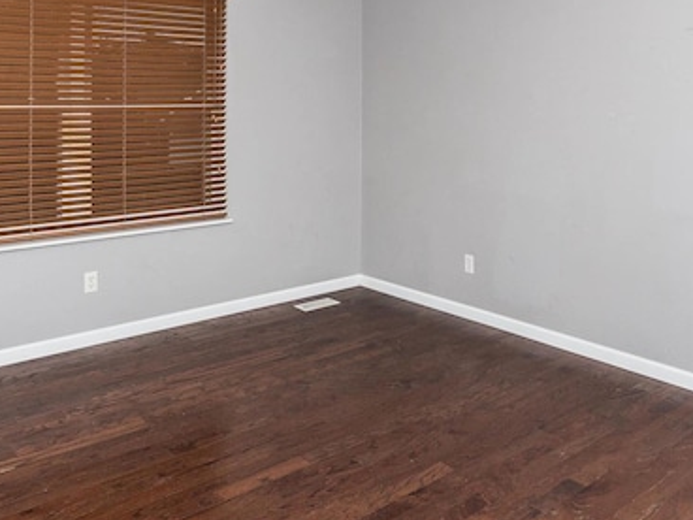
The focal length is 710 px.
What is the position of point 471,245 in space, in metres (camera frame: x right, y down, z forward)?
(0.78, -0.09, 4.47)

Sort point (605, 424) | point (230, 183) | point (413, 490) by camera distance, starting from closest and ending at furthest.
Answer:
1. point (413, 490)
2. point (605, 424)
3. point (230, 183)

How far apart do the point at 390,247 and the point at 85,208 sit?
212 cm

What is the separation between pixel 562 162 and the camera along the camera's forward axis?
3.91 m

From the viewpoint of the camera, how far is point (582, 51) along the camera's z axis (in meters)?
3.73

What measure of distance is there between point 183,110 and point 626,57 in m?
2.46

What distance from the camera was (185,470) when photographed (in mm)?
2667

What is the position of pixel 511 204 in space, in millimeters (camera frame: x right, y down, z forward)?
(971, -334, 4210)

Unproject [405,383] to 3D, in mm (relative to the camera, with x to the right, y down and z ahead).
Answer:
(288, 601, 3527)

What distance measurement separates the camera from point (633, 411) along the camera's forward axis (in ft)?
10.6

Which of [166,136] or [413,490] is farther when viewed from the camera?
[166,136]

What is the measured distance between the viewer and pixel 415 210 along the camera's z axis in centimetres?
480

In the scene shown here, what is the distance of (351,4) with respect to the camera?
488 cm

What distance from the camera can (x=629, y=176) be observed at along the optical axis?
362 cm

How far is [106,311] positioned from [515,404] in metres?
2.29

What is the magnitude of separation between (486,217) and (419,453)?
1917 millimetres

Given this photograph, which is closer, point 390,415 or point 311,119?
point 390,415

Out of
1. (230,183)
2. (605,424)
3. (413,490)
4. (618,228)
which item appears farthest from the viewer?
(230,183)

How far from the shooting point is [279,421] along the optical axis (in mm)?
3082

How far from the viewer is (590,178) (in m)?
3.79

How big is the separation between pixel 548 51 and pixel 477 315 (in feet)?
5.37

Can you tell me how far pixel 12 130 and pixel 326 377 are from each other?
2.04 metres
